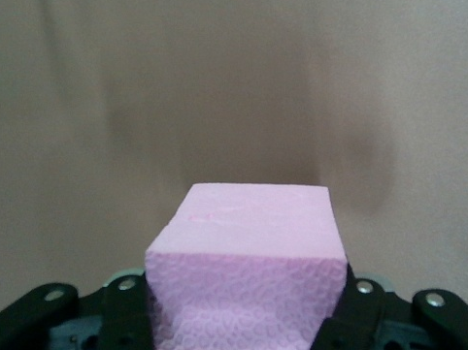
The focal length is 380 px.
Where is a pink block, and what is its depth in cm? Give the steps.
Position in the image: (245, 268)
Opposite edges: (146, 266), (346, 266)
Apparent span = 346 - 146 = 200 px
Actual span ~ 5.7 cm
Distance from the camera = focal length * actual span / apparent span = 380 * 5.7 / 200 = 10.8 cm
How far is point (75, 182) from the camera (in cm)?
22.2
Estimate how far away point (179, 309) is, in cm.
10.6
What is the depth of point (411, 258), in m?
0.174
